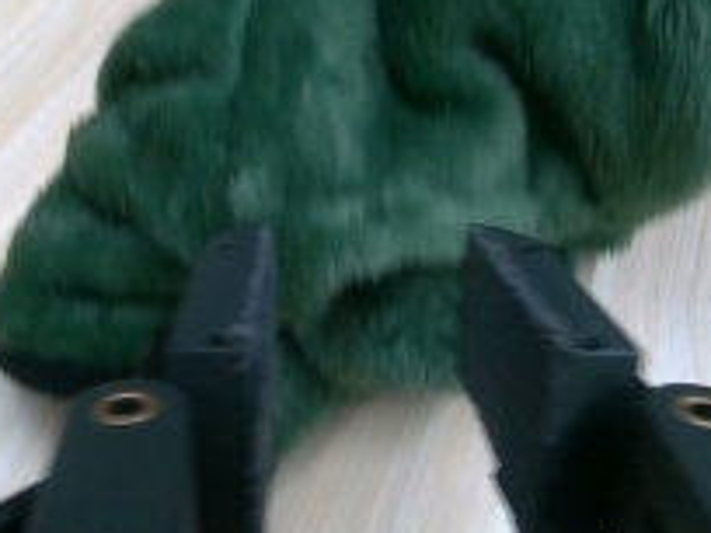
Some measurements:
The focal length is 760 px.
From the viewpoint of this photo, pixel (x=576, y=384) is 3.0 inches away.
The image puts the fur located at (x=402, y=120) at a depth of 5.5 inches.
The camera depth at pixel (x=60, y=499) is 2.3 inches.
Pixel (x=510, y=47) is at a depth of 5.3 inches.
